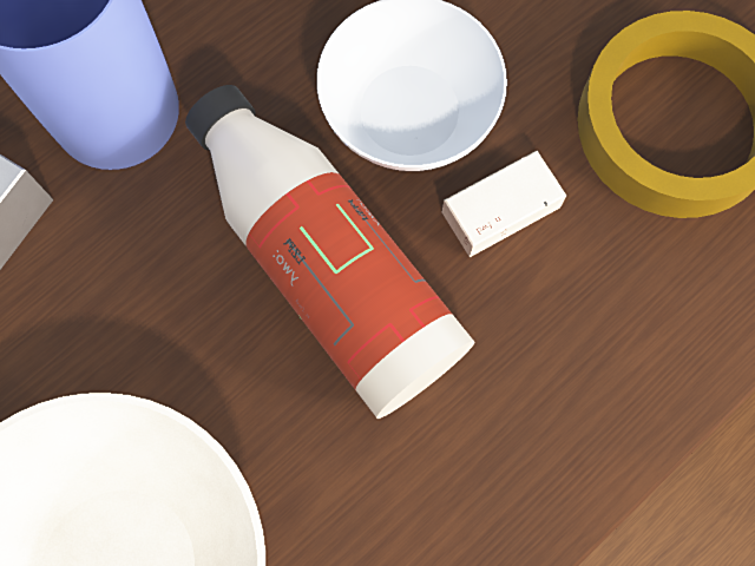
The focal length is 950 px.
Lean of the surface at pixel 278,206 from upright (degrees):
74°
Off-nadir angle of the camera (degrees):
16°
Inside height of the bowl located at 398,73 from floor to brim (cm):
3.1 centimeters
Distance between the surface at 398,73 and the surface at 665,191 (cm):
14.1 centimeters
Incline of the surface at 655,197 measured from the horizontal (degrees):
89°
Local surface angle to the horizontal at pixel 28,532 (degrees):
49°
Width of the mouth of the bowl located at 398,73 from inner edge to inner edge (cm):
8.5 centimeters
